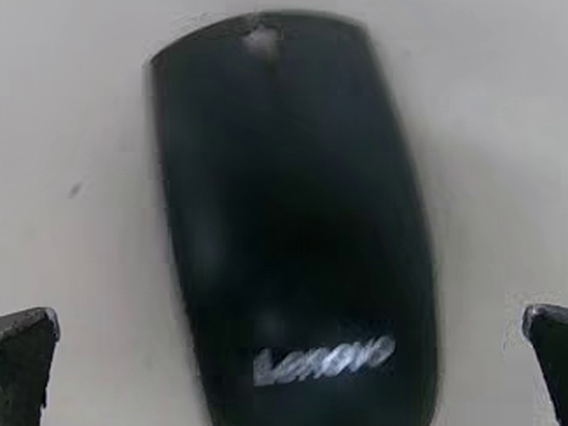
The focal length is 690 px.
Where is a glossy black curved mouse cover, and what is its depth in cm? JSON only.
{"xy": [289, 91], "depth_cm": 15.4}
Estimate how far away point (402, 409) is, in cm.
13.8
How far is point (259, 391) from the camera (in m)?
0.137
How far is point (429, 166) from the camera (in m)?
0.168
